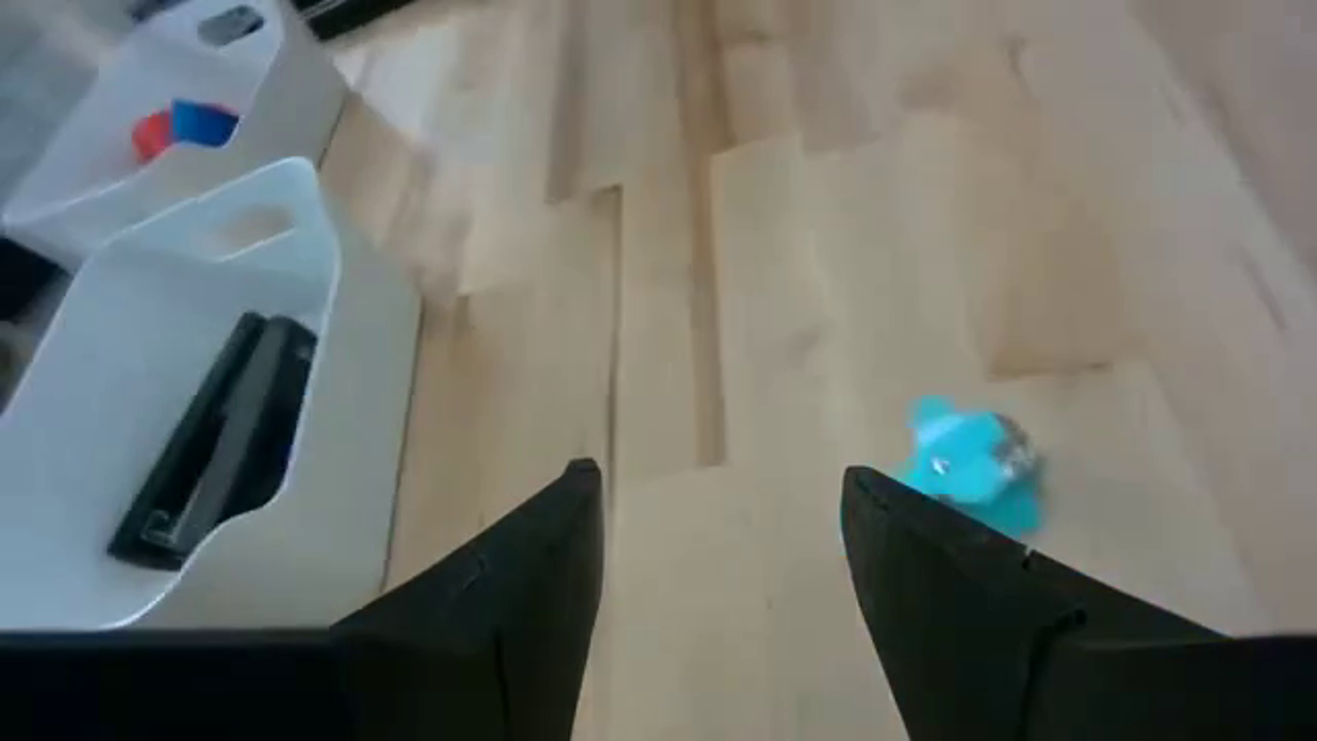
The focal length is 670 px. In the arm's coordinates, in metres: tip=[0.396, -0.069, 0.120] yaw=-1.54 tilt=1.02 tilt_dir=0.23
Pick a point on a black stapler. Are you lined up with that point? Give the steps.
Black stapler: at (219, 445)
Where the gripper would land if lowered straight down: (831, 681)
Offset right in the picture ≈ -0.259 m
Offset up in the picture ≈ 0.109 m
Picture right, in the arm's axes = (cos(yaw), sin(yaw)) = (cos(-1.54), sin(-1.54)) = (0.031, -1.000)
Picture up, in the arm's axes = (-sin(yaw), cos(yaw)) = (1.000, 0.031)
Move = offset right × picture right + offset up × picture up = -0.259 × (0.031, -1.000) + 0.109 × (1.000, 0.031) = (0.101, 0.262) m
Target = tip + move = (0.396, -0.069) + (0.101, 0.262) = (0.497, 0.193) m
Distance to move = √(0.101² + 0.262²) = 0.281 m
Lined up (within 0.02 m)? 0.281 ≥ 0.02, so no
